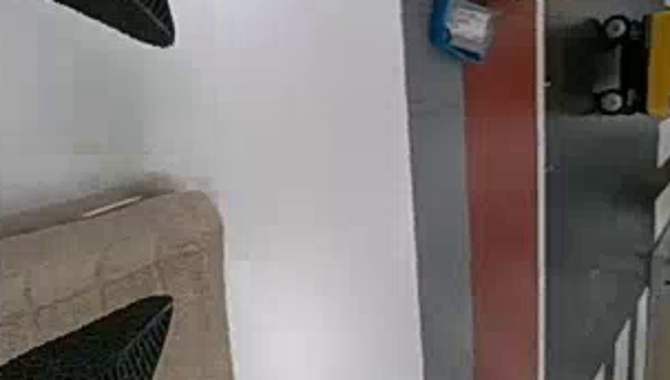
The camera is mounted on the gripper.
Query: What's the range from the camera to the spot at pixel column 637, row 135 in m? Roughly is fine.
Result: approx. 4.6 metres
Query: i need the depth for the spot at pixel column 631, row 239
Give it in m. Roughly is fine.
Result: approx. 4.8 metres
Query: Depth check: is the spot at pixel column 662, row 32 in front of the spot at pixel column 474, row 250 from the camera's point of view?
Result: no
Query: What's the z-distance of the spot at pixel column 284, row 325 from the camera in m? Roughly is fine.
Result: approx. 0.4 metres
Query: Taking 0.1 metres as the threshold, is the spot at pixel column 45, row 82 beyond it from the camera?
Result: yes
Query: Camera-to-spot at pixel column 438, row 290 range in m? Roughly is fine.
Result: approx. 2.0 metres
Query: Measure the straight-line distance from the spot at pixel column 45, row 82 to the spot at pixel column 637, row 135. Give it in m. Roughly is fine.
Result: approx. 5.5 metres
